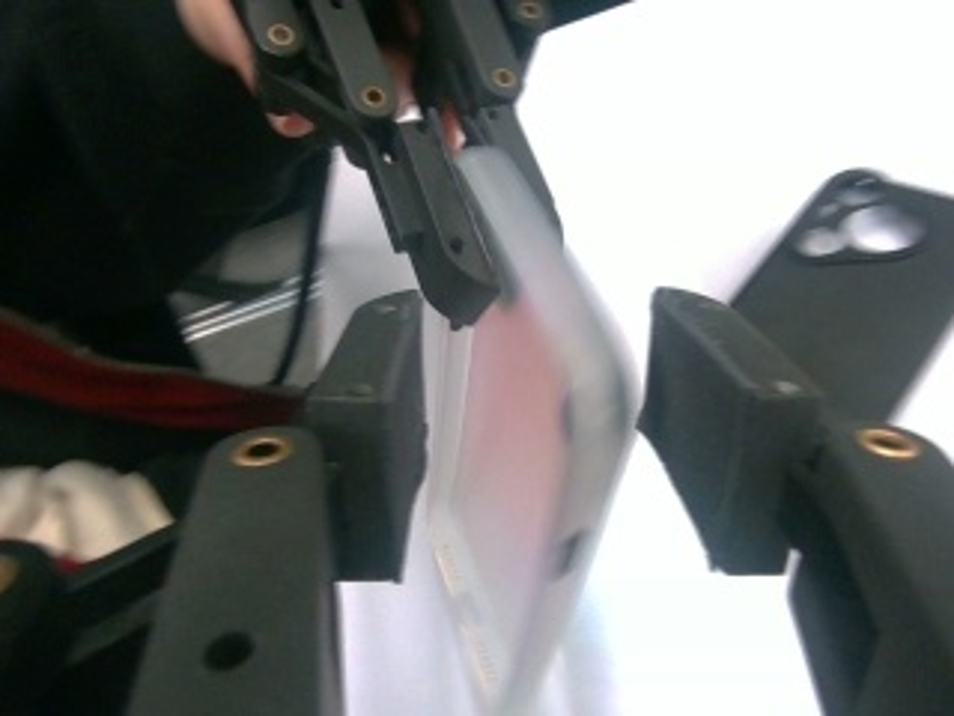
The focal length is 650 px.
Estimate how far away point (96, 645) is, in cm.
6.0
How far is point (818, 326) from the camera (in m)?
0.262
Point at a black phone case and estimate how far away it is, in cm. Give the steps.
Pixel: (877, 284)
Edges: (792, 224), (948, 329)
Size in pixels = sqrt((948 - 792)^2 + (329 - 224)^2) = 188 px
Real size ≈ 7.7 cm
Distance from the camera = focal length * real size / size in pixels = 650 * 7.7 / 188 = 26.6 cm
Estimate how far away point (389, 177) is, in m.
0.141
